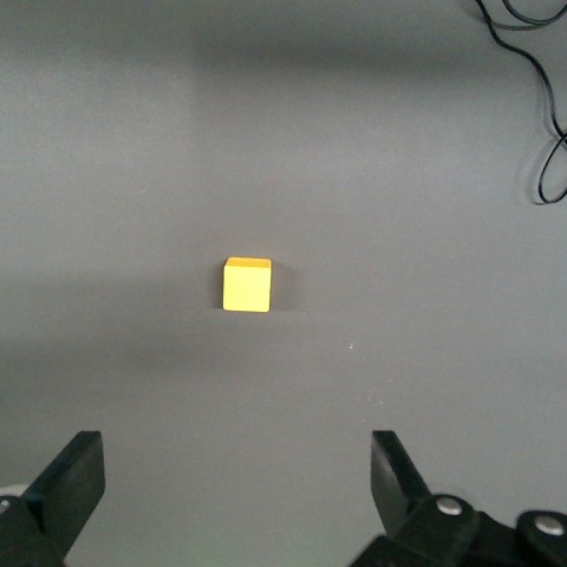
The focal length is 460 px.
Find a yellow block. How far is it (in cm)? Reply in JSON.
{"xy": [246, 274], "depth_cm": 49.3}
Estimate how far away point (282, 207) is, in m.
0.528
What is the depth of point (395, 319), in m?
0.559
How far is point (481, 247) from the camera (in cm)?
53.6
